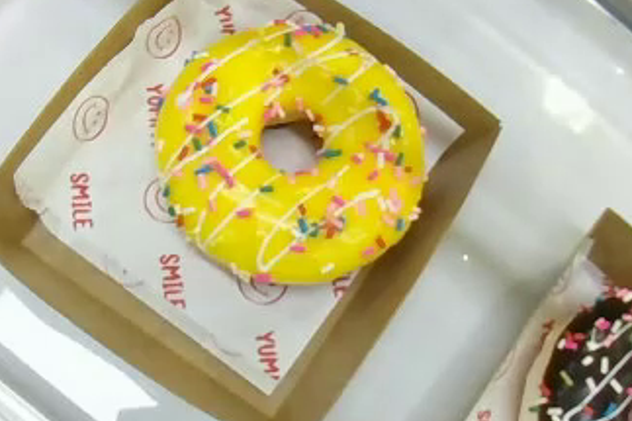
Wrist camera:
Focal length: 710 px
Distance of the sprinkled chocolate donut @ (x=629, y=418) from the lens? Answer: Around 228 mm
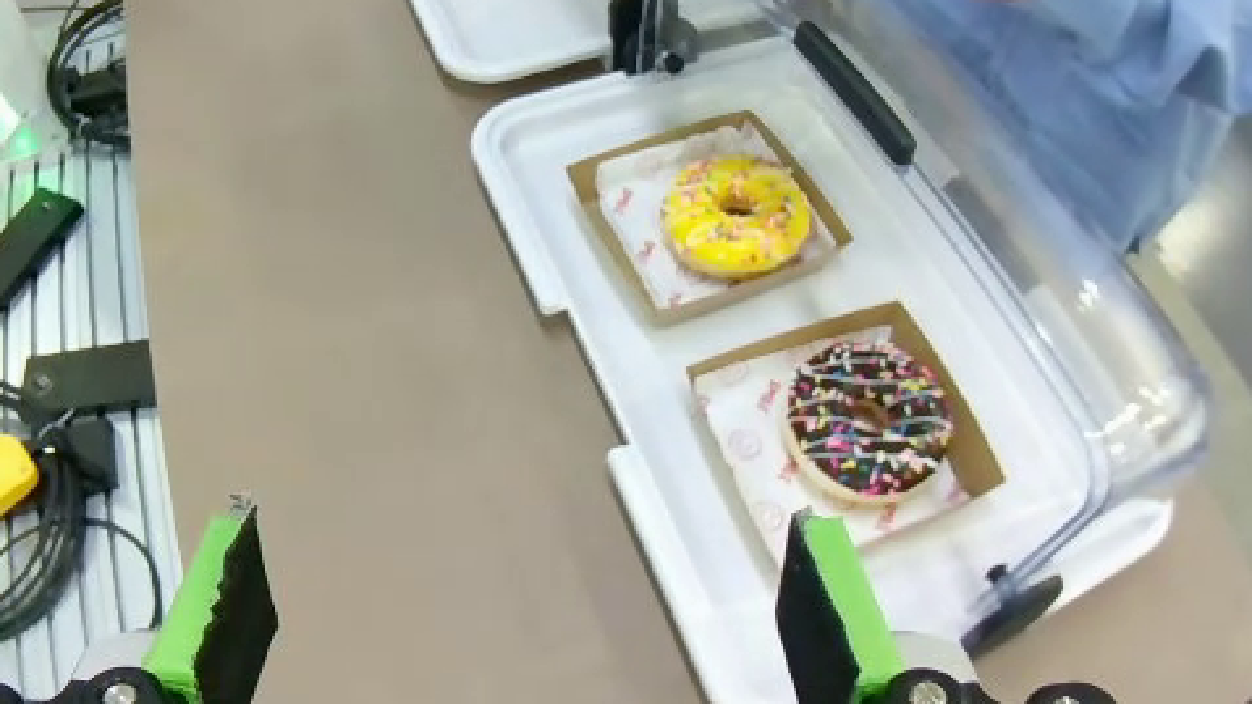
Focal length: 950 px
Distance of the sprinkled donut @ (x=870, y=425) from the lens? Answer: Around 476 mm
